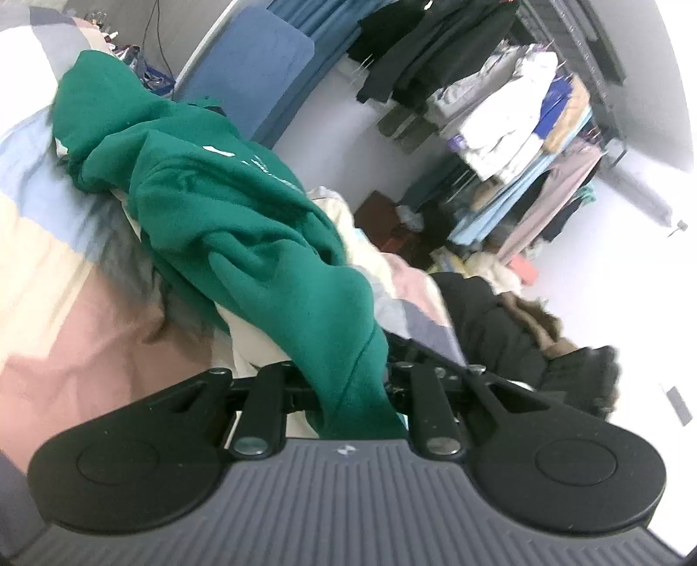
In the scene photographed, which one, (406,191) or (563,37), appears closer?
(563,37)

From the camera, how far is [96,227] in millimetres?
278

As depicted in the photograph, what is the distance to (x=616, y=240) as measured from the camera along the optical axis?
5.645 ft

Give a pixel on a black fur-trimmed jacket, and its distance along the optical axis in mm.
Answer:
[501,321], 758 mm

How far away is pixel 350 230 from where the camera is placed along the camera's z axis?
69.6 centimetres

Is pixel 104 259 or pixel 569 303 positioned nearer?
pixel 104 259

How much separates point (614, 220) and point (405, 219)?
159.9 cm

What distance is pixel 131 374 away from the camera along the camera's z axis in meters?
0.224

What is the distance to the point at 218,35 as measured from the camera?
2.981ft

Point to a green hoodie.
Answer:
(244, 226)

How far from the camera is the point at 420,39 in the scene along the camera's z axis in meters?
1.029

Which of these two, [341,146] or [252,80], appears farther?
[341,146]

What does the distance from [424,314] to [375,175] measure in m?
1.825

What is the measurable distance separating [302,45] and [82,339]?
1228mm

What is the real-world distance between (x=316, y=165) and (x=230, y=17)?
1384 millimetres

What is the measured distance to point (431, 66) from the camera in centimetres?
102.6

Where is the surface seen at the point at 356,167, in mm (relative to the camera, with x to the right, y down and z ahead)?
(52, -784, 2290)

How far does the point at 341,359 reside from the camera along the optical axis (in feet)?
0.327

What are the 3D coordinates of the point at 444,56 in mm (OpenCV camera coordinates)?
(358, -828, 993)

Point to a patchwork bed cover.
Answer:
(43,270)
